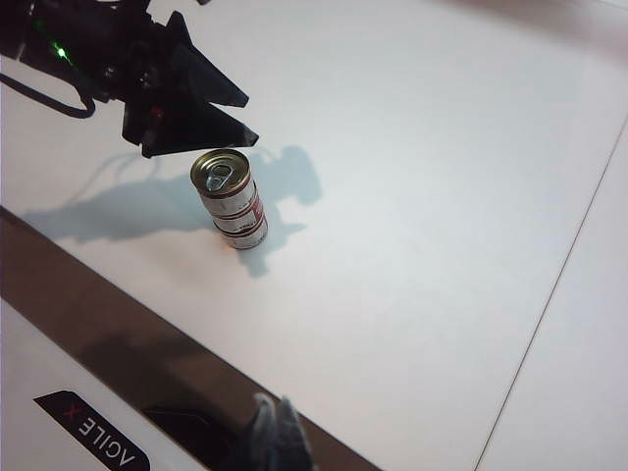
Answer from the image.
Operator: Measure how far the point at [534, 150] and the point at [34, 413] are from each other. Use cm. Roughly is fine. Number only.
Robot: 60
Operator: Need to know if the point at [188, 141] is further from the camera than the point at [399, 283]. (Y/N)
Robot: N
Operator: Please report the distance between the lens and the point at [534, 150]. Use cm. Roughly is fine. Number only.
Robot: 53
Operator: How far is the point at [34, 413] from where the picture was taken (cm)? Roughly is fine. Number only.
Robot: 42
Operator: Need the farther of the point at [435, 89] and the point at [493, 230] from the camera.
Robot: point at [435, 89]
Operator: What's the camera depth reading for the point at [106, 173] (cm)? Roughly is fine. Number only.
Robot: 55
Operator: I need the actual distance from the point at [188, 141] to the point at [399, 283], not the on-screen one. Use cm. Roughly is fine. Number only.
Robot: 26
